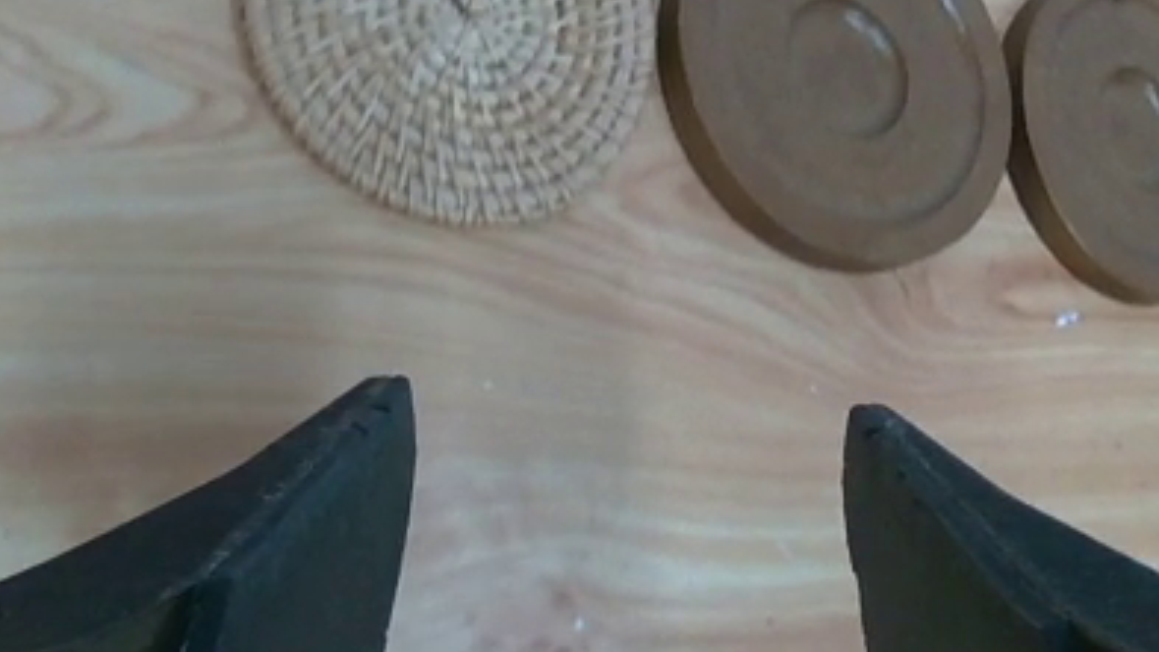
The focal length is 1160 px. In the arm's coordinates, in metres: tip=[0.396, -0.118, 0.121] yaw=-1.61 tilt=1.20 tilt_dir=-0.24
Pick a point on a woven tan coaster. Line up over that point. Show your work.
Woven tan coaster: at (446, 19)
Going straight down, the gripper lands at: (401, 491)
Error right in the picture ~ -0.001 m
Error up in the picture ~ 0.105 m
Picture right, in the arm's axes = (cos(yaw), sin(yaw)) = (cos(-1.61), sin(-1.61)) = (-0.039, -0.999)
Picture up, in the arm's axes = (-sin(yaw), cos(yaw)) = (0.999, -0.039)
Move = error right * picture right + error up * picture up = -0.001 * (-0.039, -0.999) + 0.105 * (0.999, -0.039) = (0.105, -0.003) m
Target = tip + move = (0.396, -0.118) + (0.105, -0.003) = (0.501, -0.121) m
Length of the move = sqrt(0.105**2 + (-0.003)**2) = 0.105 m
Already lined up (within 0.02 m)? 0.105 >= 0.02, so no
